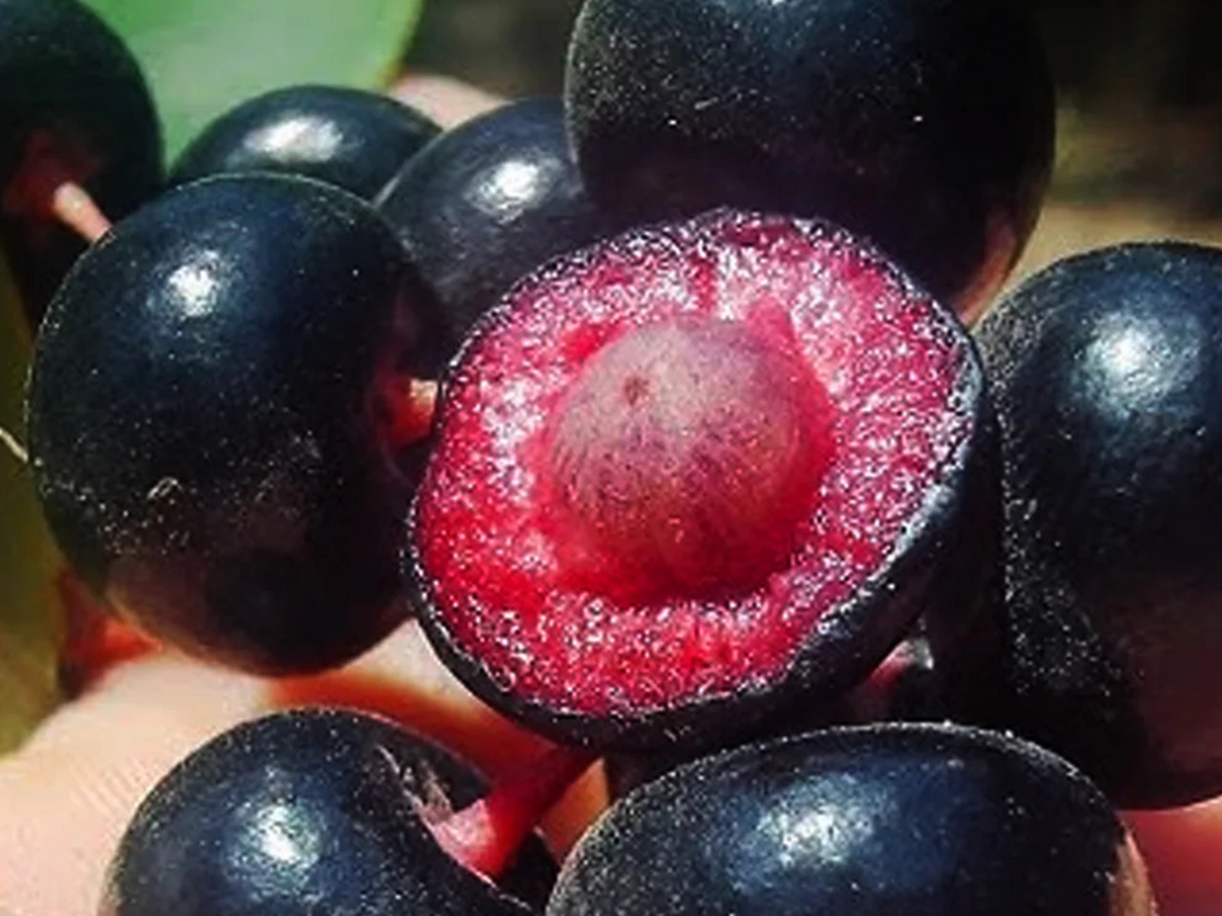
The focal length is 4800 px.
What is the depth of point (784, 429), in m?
0.087
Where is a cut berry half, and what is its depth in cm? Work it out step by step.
Position in the image: (696, 482)
Edge pixels: (431, 636), (958, 322)
Size in pixels = √((958 − 431)² + (636 − 322)²) = 613 px
Physical size ≈ 1.1 cm
Depth = focal length × physical size / size in pixels = 4800 × 1.1 / 613 = 8.6 cm
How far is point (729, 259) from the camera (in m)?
0.090
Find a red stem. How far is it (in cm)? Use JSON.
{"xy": [510, 810], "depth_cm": 8.9}
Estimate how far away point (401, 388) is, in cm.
9.3
